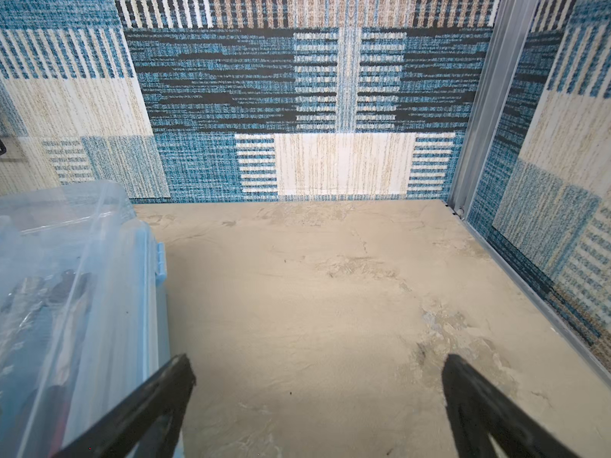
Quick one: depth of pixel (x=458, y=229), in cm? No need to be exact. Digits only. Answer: 39
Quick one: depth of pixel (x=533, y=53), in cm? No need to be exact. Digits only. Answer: 33
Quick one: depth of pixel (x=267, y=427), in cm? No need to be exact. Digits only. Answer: 19
